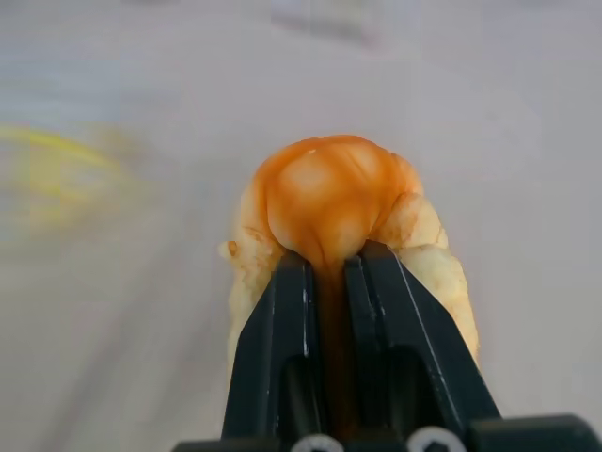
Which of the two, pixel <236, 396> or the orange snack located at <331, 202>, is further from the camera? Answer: The orange snack located at <331, 202>.
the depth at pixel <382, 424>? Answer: 6 cm.
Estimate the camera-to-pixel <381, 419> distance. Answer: 6 cm.
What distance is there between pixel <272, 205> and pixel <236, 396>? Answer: 4 cm.
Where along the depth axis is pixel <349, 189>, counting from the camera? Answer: 9 cm.
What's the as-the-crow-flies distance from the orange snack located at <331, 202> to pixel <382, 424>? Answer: 4 cm.
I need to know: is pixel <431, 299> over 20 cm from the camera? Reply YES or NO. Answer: NO.
